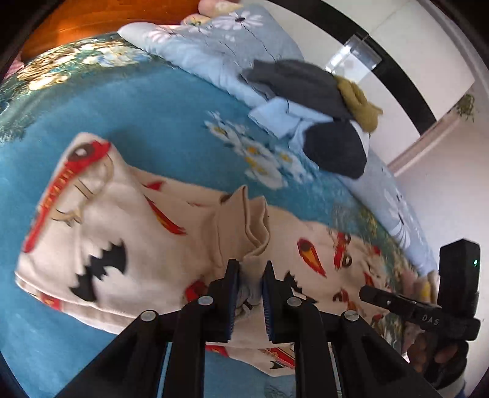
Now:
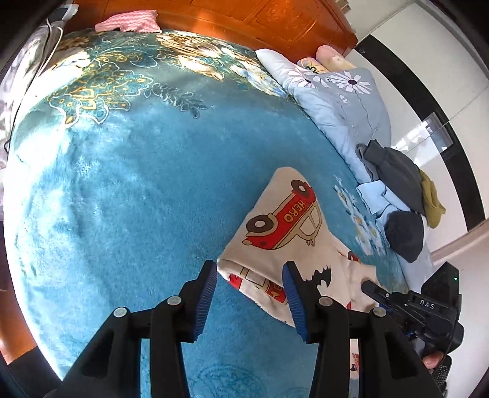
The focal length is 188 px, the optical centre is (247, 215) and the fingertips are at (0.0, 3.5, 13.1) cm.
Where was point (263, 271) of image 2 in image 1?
[32, 281]
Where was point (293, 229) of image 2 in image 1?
[49, 214]
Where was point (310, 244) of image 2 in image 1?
[76, 222]
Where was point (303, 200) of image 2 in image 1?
[75, 167]
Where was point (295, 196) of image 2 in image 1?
[65, 167]
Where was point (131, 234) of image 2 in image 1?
out of view
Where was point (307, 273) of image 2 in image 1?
[77, 264]
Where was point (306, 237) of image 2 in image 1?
[65, 216]
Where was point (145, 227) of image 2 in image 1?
out of view
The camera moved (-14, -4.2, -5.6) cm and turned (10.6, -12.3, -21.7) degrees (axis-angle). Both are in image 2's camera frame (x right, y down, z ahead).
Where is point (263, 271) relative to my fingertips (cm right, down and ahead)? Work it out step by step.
Match in image 1: (32, 281)
Lens distortion: too large to triangulate
Depth by eye ≈ 13.0 cm
Right of the camera = (x − centre x) × depth / focal length = (263 − 247) × 13.0 / 188 = 1.1 cm
Down from the camera = (y − centre y) × depth / focal length = (271 − 215) × 13.0 / 188 = 3.9 cm
From the fingertips = (right, down, depth) − fingertips = (1.1, 3.9, 13.0) − (0.0, 3.5, 13.1) = (1.1, 0.4, -0.1) cm
Is that point where the fingertips would close? yes
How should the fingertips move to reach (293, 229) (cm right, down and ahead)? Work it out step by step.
Match in image 1: (49, 214)
Lens distortion: too large to triangulate
Depth by eye ≈ 15.6 cm
Right of the camera = (x − centre x) × depth / focal length = (293 − 247) × 15.6 / 188 = 3.8 cm
Down from the camera = (y − centre y) × depth / focal length = (229 − 215) × 15.6 / 188 = 1.2 cm
From the fingertips = (right, down, depth) − fingertips = (3.8, 1.2, 15.6) − (0.0, 3.5, 13.1) = (3.8, -2.3, 2.5) cm
Is that point where the fingertips would close? no
